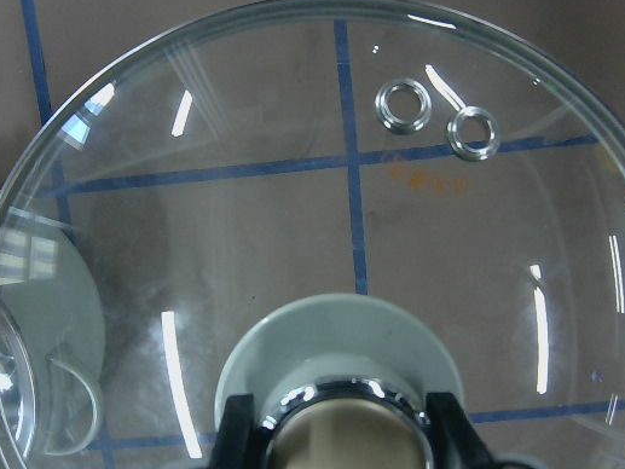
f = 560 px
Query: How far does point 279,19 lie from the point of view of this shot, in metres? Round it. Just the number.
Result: 0.18
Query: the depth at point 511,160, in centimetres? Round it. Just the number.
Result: 38
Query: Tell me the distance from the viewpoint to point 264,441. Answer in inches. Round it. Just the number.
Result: 5
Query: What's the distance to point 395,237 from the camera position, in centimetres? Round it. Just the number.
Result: 47
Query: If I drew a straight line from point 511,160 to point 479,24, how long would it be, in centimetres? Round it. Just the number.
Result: 23
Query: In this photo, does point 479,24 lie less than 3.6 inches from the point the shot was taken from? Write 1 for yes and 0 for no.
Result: 0
